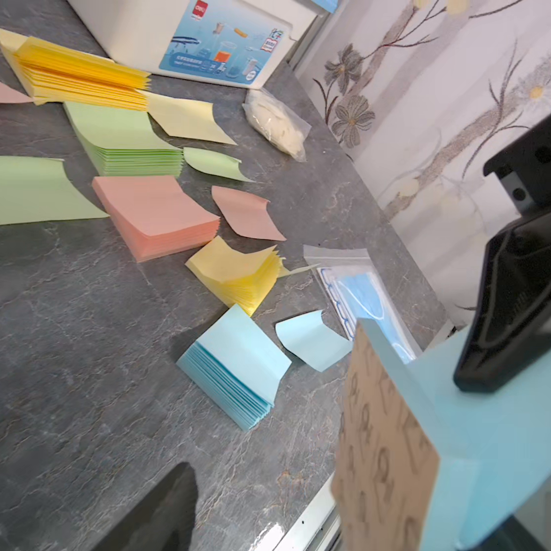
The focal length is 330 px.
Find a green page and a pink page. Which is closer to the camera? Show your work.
Green page: at (6, 190), depth ≈ 22.9 cm
Pink page: at (244, 208), depth ≈ 39.9 cm
Comparison: 22.9 < 39.9
Closer: green page
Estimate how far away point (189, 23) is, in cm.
37.9
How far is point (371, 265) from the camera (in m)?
0.549
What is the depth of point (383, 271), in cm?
58.9
